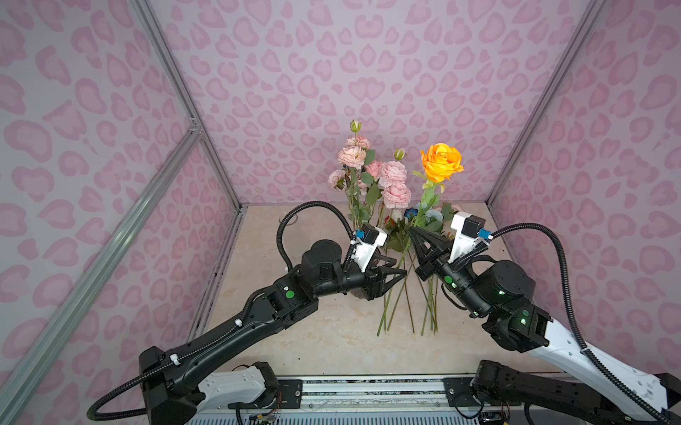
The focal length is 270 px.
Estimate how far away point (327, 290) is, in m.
0.53
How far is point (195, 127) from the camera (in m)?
0.93
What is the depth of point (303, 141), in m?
1.03
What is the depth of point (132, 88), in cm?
69.3
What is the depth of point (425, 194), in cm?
50.2
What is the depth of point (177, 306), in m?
0.87
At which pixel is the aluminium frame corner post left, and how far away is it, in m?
(183, 93), 0.852 m
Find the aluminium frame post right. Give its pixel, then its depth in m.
(588, 21), 0.723 m
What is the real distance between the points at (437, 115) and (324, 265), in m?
0.77
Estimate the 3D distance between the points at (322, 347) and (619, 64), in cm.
111.9
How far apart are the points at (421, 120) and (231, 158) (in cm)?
76.2
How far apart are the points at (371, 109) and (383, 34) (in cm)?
22.3
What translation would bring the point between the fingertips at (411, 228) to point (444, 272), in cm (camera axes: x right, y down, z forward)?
4.9, 8.2, -6.2
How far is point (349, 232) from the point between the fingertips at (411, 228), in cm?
13.5
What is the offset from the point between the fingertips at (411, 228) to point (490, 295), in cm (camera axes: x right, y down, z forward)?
9.7, 10.8, -13.3
